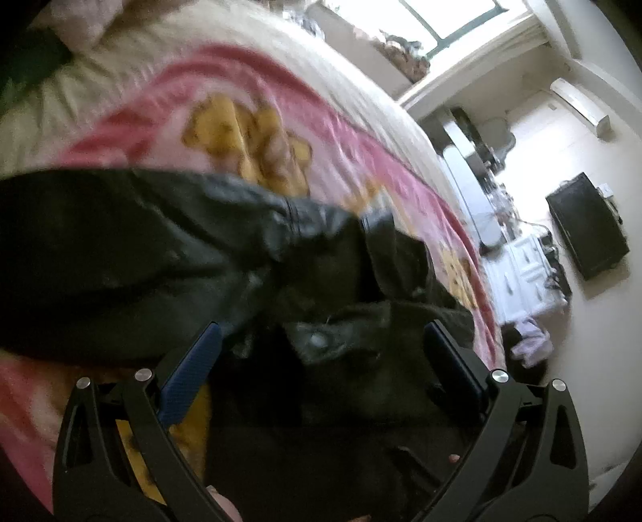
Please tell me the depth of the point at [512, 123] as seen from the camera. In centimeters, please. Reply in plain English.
The estimated depth of the point at [512, 123] from the camera is 190.7 centimeters.
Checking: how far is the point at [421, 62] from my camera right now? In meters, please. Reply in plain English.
The point at [421, 62] appears at a camera distance of 1.952 meters.
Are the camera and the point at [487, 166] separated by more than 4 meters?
no
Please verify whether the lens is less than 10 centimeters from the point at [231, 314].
no
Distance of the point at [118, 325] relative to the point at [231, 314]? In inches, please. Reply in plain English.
Measured in 3D, the distance from the point at [231, 314] to the point at [118, 325] is 3.4 inches.
